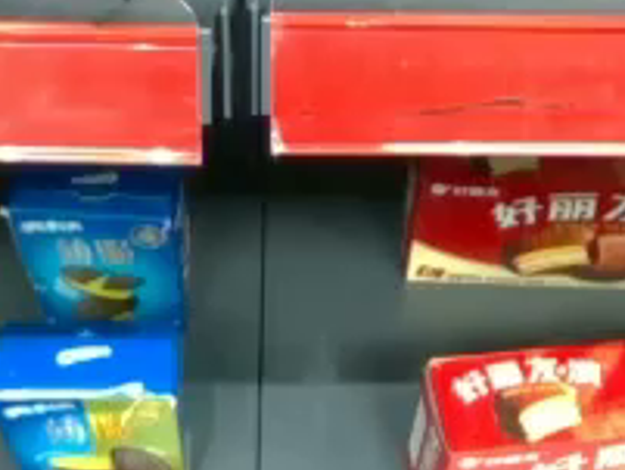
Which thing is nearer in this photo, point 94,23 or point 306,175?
point 94,23

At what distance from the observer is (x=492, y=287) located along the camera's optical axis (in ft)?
2.242

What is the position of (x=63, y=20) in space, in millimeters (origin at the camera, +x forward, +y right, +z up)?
(281, -69, 59)

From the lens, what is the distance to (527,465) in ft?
1.723

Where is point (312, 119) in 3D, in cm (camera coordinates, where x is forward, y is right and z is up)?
(29.1, 0.0, 3.3)

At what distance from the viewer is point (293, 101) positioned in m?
0.288

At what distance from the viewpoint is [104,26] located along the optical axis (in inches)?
10.99

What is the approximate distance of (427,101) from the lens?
288 millimetres

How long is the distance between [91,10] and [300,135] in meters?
0.068

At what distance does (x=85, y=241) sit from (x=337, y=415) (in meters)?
0.187

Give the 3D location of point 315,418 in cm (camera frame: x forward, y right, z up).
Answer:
(63.1, 0.2, -11.3)

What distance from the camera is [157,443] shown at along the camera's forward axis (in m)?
0.546

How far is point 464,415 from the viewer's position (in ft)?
1.714

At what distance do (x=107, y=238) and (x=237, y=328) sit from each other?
0.127 metres

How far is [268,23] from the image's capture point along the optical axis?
28.1 cm

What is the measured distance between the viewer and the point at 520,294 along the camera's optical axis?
68.0 cm

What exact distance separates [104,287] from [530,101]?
37.7 centimetres

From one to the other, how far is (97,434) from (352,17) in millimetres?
330

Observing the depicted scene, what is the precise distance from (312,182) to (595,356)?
262 millimetres
